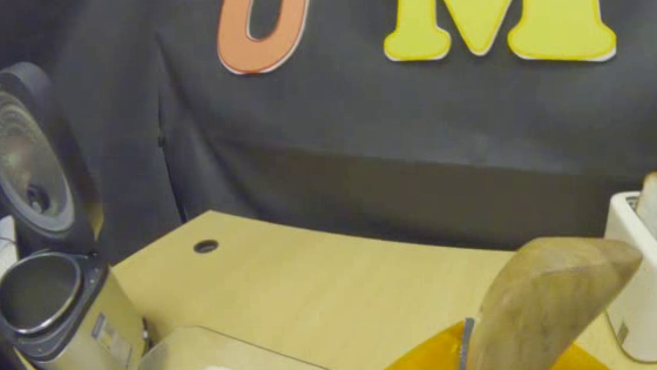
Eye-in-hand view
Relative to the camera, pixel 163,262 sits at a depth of 0.769 m.
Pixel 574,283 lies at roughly 0.067 m from the camera.
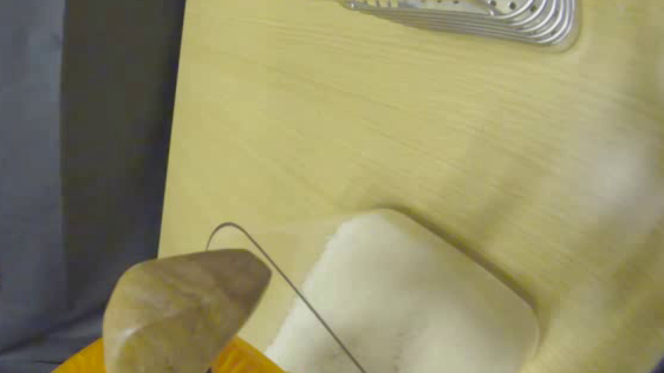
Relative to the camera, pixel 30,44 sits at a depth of 0.359 m.
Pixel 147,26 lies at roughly 0.464 m from the camera.
